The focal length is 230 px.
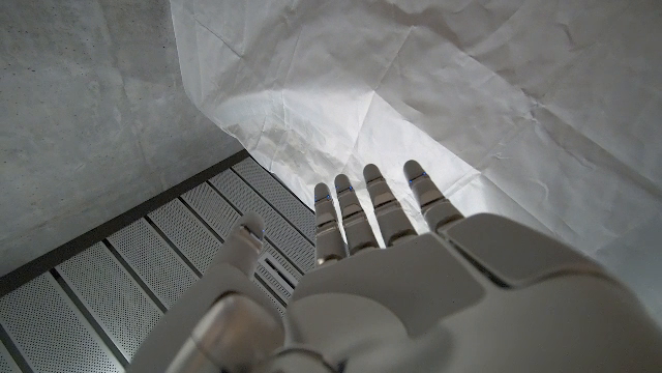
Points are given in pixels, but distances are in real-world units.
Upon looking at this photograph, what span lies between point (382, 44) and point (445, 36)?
0.11 meters

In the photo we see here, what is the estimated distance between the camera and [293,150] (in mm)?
773

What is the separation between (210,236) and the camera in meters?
1.37

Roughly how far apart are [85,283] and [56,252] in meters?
0.21

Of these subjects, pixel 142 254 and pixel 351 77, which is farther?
pixel 142 254

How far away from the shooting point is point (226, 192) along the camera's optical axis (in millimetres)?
1583

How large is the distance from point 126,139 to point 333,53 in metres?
1.10

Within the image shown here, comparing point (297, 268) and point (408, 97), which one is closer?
point (408, 97)

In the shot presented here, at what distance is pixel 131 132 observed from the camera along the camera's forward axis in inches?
42.19

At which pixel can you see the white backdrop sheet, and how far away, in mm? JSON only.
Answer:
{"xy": [414, 74], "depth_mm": 432}

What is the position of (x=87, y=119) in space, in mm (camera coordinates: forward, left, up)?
(901, 934, 261)

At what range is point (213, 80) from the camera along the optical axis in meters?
0.91

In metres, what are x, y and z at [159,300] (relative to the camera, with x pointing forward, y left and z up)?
(1.112, 0.802, -0.482)

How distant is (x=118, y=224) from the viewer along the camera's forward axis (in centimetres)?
125.3

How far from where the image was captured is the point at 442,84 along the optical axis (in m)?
0.41

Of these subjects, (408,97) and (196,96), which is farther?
(196,96)

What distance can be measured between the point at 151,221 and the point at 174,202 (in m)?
0.16

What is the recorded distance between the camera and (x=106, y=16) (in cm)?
77.3
